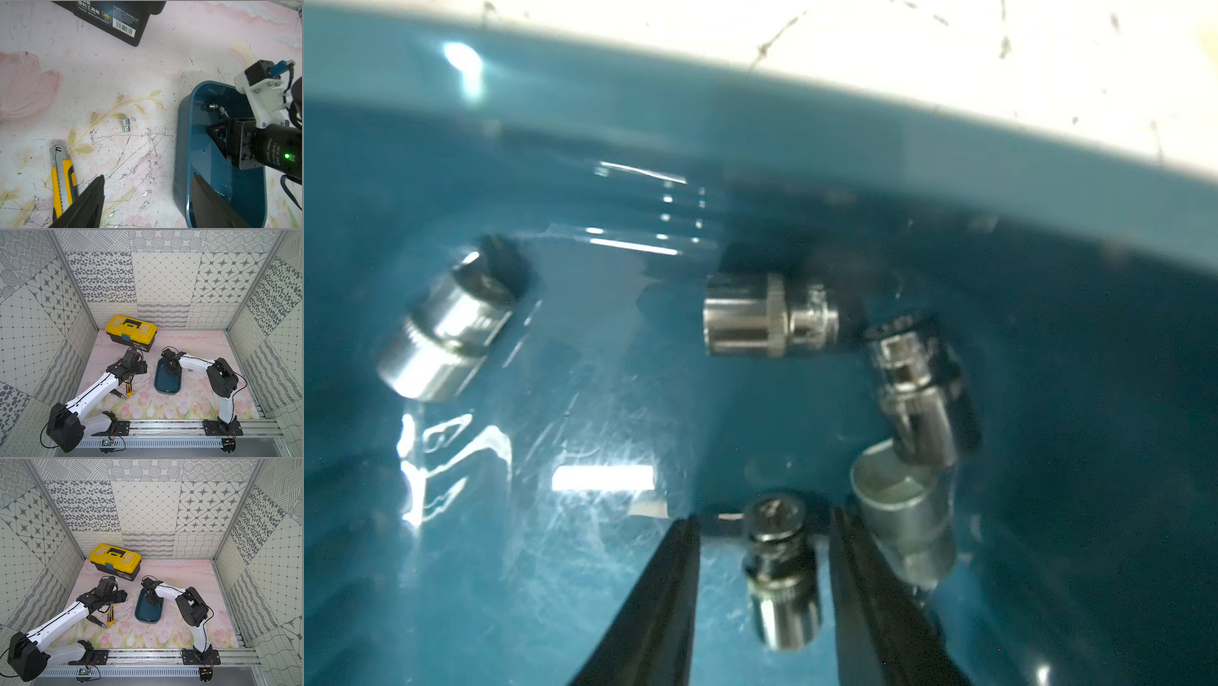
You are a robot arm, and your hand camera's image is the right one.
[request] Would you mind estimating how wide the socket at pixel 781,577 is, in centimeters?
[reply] About 1.6 cm.
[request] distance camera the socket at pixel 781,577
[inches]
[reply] The camera is 3.7 in from the socket at pixel 781,577.
